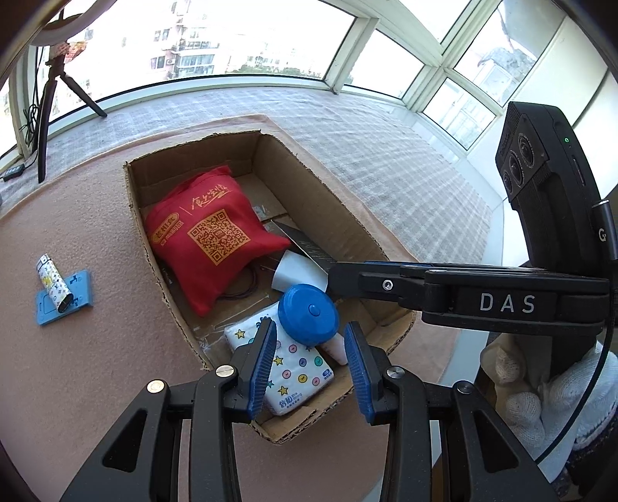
Q: Range to the point at (x=456, y=401)?
A: 57 millimetres
Q: What's the depth to the point at (x=384, y=427)?
A: 186 millimetres
Q: Compare the point at (x=400, y=233) with the point at (x=221, y=381): which one is closer to the camera?
A: The point at (x=221, y=381)
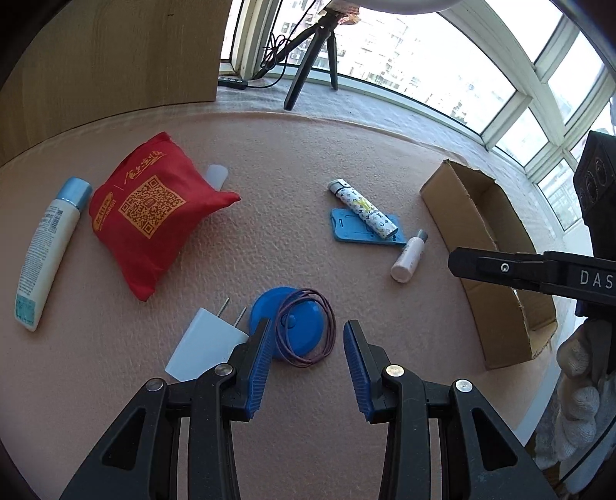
Q: Range to the point at (x=336, y=339)?
A: 170 millimetres
Q: What's the depth to the point at (x=355, y=178)?
A: 264 millimetres
Q: Compare the point at (x=179, y=345) with the point at (x=303, y=385): which one is closer to the camera?
A: The point at (x=179, y=345)
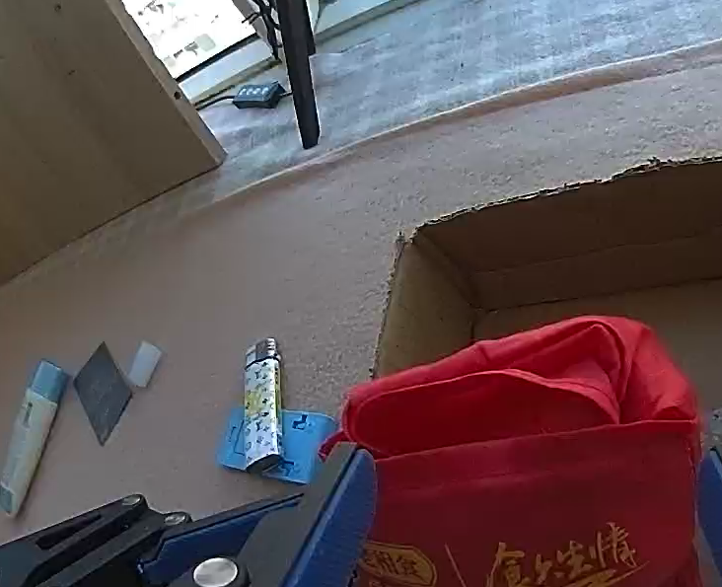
Q: Range to the point at (x=71, y=167)?
A: 579 millimetres
Q: What's the depth to the point at (x=264, y=336)?
A: 368 millimetres
Q: Compare the point at (x=215, y=284) with the point at (x=499, y=319): which one is closer to the camera?
A: The point at (x=499, y=319)
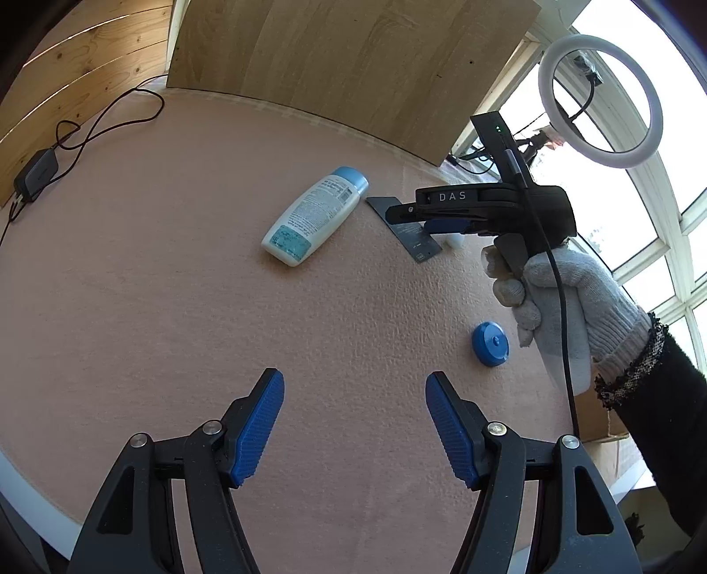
Q: Range to the point at (x=402, y=149)?
A: 416 millimetres
Q: What's the depth to the point at (x=496, y=95)?
A: 359 millimetres
Q: Compare the point at (x=478, y=98) with the point at (x=168, y=270): which one is closer to the camera?
A: The point at (x=168, y=270)
